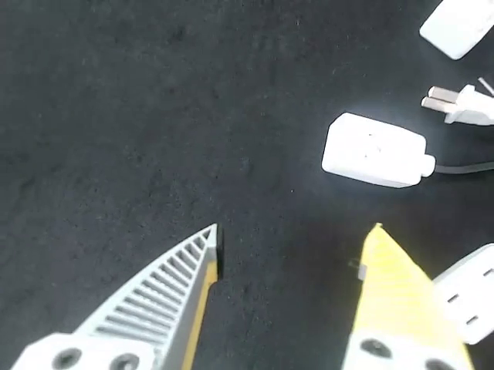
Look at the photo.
**How long is the plug @ [369, 150] in actual size?
A) 4.1 cm
B) 5.7 cm**
B

**I want to know how far the plug @ [369, 150] is from the camera.
A) 17.9 cm
B) 174.6 cm
C) 38.3 cm
D) 81.8 cm**
A

**the plug @ [369, 150] how wide
A) 3.1 cm
B) 1.8 cm
C) 9.3 cm
D) 5.4 cm**
A

